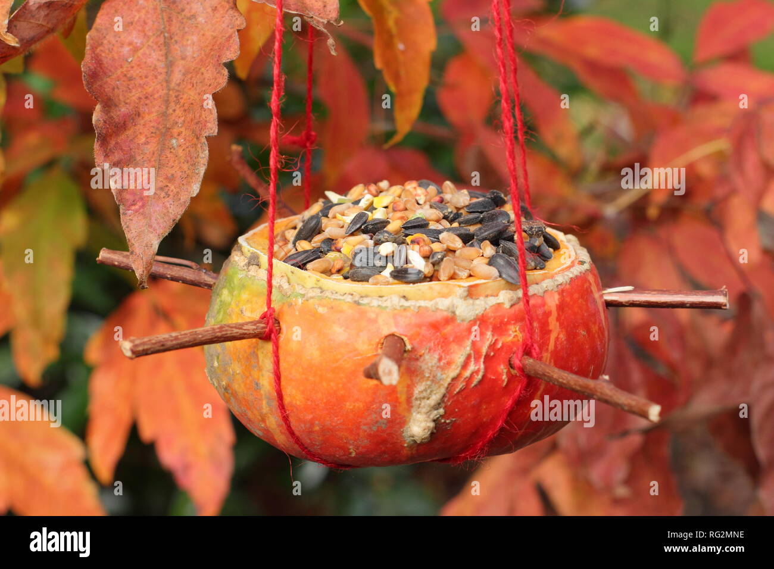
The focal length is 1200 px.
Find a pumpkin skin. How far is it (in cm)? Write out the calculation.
Location: (430, 366)
Edge pixels: (208, 363), (606, 347)
Size in the image = √((606 - 208)² + (363 - 347)²) = 398 px
Physical size ≈ 13.9 cm
Distance from the camera = focal length · physical size / size in the image = 1200 · 13.9 / 398 = 41.9 cm
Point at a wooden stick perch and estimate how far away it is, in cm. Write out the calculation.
Location: (194, 338)
Edge pixels: (121, 349), (278, 324)
Size in the image = √((278 - 121)² + (349 - 324)²) = 159 px
Physical size ≈ 5.1 cm
Distance from the camera = focal length · physical size / size in the image = 1200 · 5.1 / 159 = 38.5 cm
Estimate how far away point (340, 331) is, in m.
0.411
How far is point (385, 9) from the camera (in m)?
0.481
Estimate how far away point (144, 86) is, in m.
0.407
